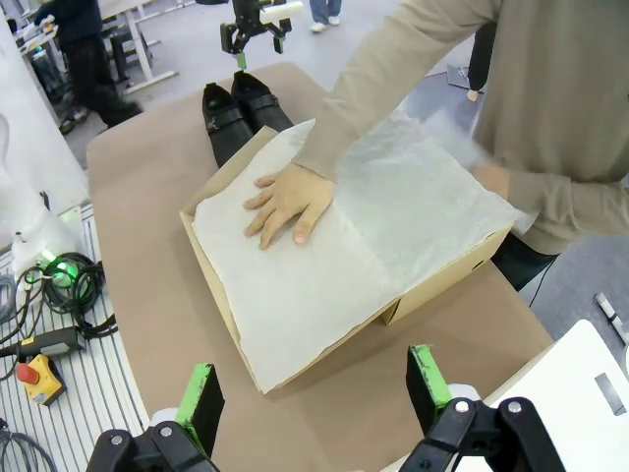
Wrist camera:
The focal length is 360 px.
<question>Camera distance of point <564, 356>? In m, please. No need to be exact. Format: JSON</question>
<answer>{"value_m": 0.32}</answer>
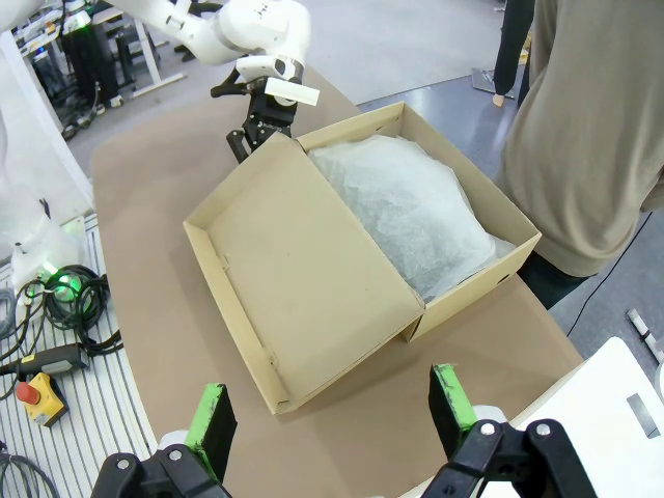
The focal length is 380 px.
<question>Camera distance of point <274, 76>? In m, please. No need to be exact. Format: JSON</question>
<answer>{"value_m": 0.49}</answer>
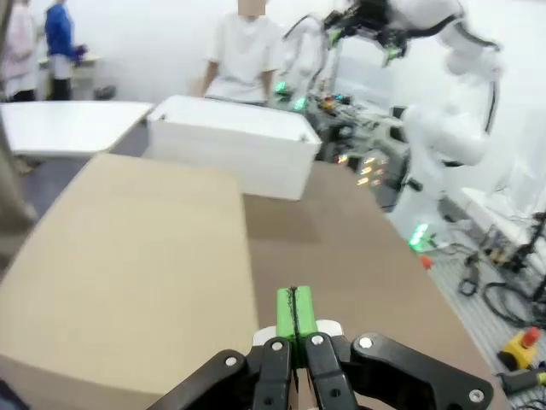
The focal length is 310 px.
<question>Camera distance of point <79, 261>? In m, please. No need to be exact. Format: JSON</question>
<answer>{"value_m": 0.23}</answer>
